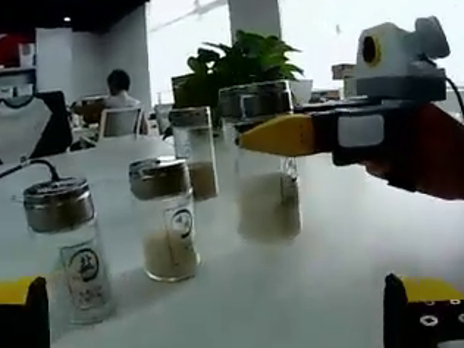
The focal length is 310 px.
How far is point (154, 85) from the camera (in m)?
4.261
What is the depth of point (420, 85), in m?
0.194
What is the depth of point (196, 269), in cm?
22.4
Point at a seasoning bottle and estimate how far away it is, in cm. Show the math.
Pixel: (160, 184)
Edges: (141, 223), (193, 214)
Size in the image = √((193 − 141)² + (223 − 214)²) = 53 px
Physical size ≈ 3.8 cm
Distance = focal length × physical size ÷ size in the image = 310 × 3.8 ÷ 53 = 22.2 cm
